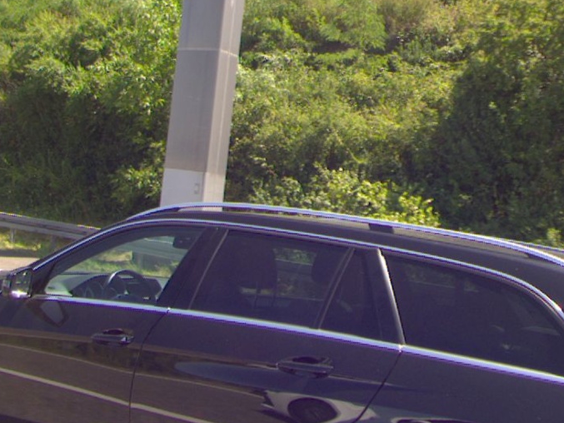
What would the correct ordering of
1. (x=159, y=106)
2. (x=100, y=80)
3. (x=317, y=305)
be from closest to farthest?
(x=317, y=305) < (x=159, y=106) < (x=100, y=80)

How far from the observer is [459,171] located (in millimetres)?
18343

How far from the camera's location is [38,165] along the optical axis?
24170 millimetres

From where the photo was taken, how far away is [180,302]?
11.7 feet

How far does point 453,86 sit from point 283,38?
10.1 meters

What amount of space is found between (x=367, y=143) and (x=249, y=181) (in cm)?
312

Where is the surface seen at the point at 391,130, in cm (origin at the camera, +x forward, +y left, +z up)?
(1941, -260, 185)

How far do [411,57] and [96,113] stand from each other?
9.34m

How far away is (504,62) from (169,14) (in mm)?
8734

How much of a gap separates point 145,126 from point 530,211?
1015 centimetres

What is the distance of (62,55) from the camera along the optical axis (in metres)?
24.4

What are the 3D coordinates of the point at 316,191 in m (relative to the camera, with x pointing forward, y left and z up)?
(19.63, -0.84, 0.47)

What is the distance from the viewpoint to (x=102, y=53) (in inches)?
941

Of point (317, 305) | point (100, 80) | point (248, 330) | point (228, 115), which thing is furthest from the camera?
point (100, 80)

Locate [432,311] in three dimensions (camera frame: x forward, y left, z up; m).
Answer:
(3.12, -0.58, -0.37)

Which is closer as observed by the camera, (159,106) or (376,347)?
(376,347)

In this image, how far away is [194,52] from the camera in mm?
19091

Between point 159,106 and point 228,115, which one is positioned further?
point 159,106

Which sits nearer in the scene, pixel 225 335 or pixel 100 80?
pixel 225 335

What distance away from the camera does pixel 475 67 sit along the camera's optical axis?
19597mm

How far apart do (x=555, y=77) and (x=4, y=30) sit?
77.6ft

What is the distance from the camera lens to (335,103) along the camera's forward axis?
22833mm

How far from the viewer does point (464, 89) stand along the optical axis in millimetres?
18192
